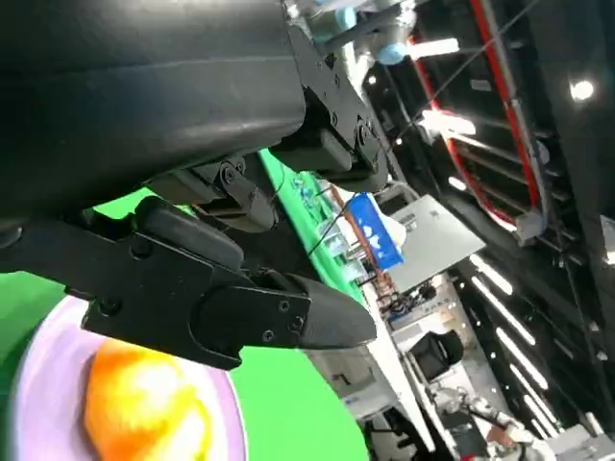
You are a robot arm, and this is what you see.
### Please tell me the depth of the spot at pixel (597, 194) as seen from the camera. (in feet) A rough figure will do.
11

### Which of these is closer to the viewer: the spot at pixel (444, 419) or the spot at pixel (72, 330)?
spot at pixel (72, 330)

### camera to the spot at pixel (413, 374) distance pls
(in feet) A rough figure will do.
9

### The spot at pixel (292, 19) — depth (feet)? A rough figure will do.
5

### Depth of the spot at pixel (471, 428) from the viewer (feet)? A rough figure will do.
8

